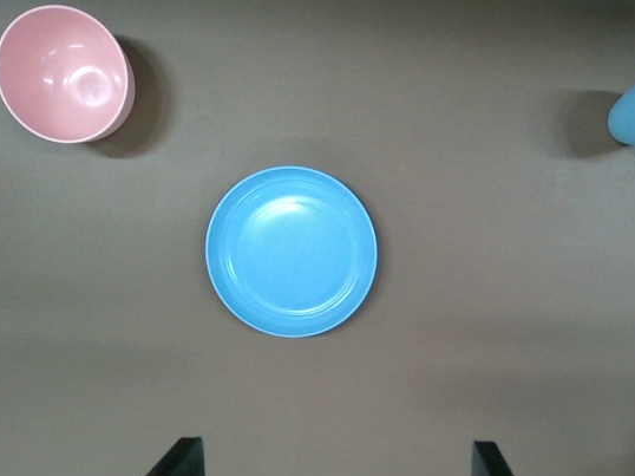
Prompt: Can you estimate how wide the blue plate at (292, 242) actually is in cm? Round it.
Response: 20cm

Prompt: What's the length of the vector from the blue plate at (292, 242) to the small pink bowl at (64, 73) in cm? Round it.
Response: 31cm

